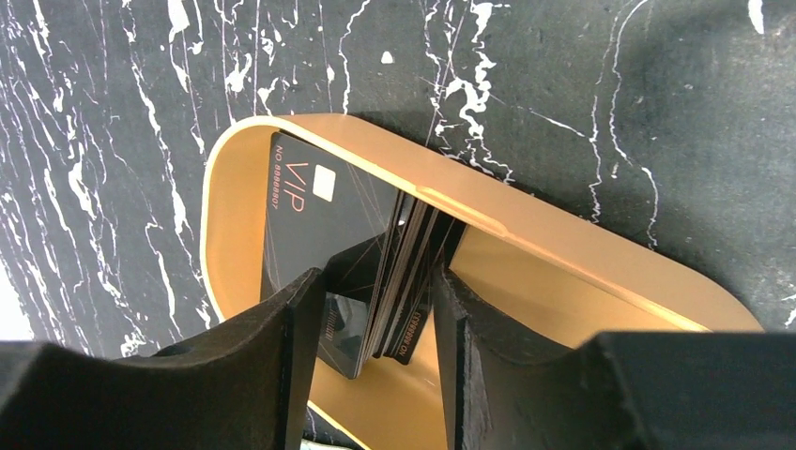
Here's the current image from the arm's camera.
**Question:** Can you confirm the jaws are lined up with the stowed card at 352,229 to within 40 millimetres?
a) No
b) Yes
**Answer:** b

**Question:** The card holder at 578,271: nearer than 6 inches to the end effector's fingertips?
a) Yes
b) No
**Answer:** a

